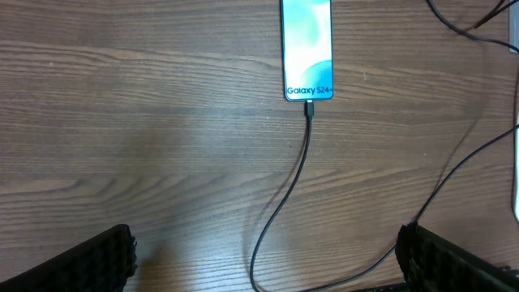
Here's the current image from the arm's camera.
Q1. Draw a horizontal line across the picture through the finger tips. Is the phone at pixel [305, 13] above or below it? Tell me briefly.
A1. The phone at pixel [305, 13] appears above the finger tips in the picture.

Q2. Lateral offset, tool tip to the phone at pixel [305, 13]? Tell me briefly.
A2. Close to 64 mm to the right.

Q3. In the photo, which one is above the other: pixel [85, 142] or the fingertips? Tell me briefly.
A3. Pixel [85, 142] appears above the fingertips in the photo.

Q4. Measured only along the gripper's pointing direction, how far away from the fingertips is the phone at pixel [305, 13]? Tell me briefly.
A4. That'd be 346 mm.

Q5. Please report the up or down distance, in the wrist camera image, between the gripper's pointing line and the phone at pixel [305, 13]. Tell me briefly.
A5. About 78 mm up.

